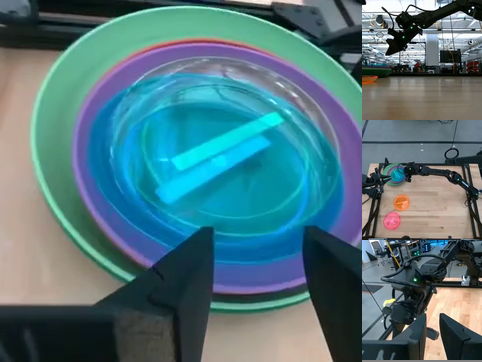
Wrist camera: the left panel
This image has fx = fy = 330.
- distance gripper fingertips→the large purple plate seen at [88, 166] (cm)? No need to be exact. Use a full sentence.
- The distance from the fingertips to the large purple plate seen at [88, 166] is 12 cm.
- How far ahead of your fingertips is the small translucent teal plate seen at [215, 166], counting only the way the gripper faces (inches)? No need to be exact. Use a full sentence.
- In the gripper's forward direction, the gap from the tips to the small translucent teal plate seen at [215, 166] measures 4 in.
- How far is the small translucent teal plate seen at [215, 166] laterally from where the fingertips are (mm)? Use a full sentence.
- Compared with the fingertips, the small translucent teal plate seen at [215, 166] sits off to the side by 18 mm left.
